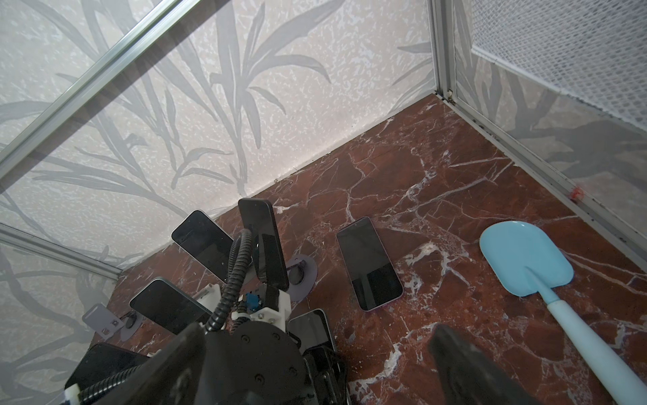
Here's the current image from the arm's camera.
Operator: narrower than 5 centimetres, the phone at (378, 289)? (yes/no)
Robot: no
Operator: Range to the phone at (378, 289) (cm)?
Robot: 34.8
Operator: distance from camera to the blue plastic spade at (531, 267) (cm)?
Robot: 27.0
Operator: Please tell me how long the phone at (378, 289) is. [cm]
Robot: 14.1
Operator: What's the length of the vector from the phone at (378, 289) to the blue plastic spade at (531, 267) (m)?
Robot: 0.185
